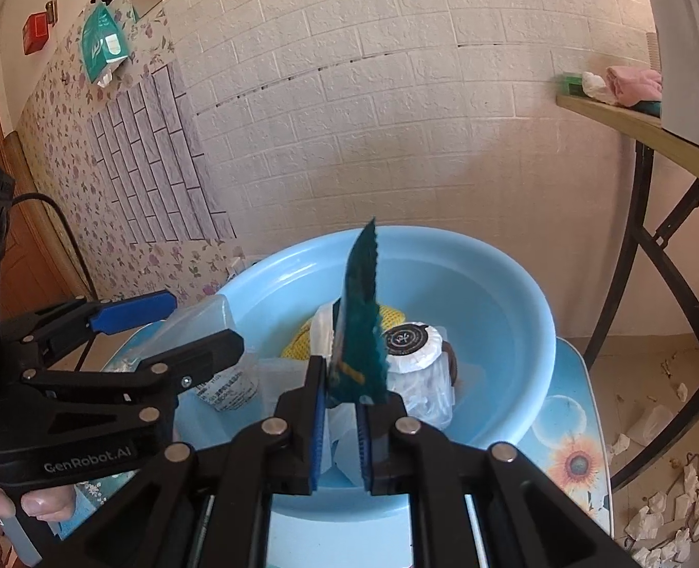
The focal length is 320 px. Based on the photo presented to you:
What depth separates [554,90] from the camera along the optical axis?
0.44 m

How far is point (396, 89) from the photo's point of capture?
0.55 m

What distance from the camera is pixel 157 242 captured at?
1.08 m

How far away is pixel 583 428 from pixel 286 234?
2.675 feet

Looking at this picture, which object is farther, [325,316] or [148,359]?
[325,316]

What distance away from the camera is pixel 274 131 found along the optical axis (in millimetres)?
685

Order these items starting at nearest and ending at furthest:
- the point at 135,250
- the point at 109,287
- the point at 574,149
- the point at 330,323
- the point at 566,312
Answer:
the point at 330,323 < the point at 574,149 < the point at 566,312 < the point at 135,250 < the point at 109,287

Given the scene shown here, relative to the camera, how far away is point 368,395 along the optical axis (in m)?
0.09

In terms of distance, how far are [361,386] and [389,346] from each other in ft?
0.25

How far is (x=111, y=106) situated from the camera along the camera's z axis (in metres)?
0.74

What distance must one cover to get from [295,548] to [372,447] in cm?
15.8

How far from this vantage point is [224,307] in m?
0.16

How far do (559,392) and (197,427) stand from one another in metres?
0.27

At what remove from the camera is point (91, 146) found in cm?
87.0

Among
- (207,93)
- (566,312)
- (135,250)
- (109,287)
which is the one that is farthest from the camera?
(109,287)

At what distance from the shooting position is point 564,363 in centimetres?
23.0

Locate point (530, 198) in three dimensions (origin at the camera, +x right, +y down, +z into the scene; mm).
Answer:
(401, -187, 597)

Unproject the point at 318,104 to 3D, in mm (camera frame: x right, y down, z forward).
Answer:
(-67, -399, 617)

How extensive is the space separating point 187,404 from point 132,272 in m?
1.48

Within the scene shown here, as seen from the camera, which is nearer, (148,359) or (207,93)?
(148,359)

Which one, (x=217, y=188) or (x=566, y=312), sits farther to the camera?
(x=217, y=188)

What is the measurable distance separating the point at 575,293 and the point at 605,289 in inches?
3.85

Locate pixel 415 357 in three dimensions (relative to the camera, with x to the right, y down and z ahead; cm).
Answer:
(3.4, 3.8, 15.8)
